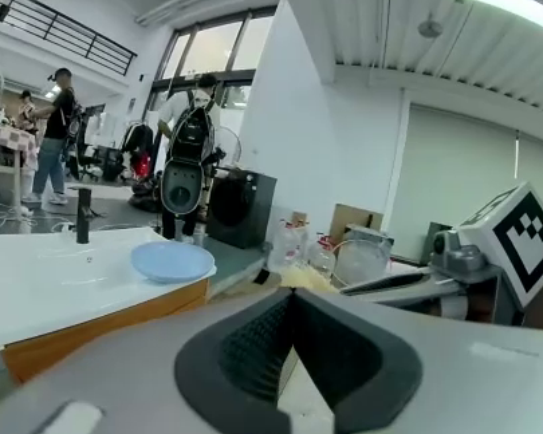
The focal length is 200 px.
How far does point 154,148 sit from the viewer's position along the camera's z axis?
3.774m

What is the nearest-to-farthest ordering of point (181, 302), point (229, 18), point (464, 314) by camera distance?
point (464, 314)
point (181, 302)
point (229, 18)

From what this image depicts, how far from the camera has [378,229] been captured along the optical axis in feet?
7.229

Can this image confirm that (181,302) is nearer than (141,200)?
Yes

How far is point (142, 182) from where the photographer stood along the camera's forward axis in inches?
104.65

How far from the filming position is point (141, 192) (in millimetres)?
2595

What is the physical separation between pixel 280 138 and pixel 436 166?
81.24 inches

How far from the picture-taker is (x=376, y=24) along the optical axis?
50.53 inches

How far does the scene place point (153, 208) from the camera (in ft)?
8.507

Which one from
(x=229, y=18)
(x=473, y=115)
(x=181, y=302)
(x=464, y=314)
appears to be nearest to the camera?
(x=464, y=314)

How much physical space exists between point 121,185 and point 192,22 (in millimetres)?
4266

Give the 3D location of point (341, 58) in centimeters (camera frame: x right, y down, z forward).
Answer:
(86.6, -202.5, 202.9)

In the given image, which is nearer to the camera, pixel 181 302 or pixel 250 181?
pixel 181 302

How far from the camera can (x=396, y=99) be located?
2.001 meters

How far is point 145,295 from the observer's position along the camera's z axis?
0.442 meters

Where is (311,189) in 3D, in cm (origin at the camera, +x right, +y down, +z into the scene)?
(51.2, -34.9, 253.0)

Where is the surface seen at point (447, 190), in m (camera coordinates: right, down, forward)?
(2.128, -0.267, 1.940)

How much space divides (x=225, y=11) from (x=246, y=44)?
4.140ft

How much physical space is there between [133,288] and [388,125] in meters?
2.735

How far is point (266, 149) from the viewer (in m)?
2.725

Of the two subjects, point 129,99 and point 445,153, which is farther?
point 129,99

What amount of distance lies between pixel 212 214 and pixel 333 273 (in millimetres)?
1457

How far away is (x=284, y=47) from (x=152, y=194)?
2.960m
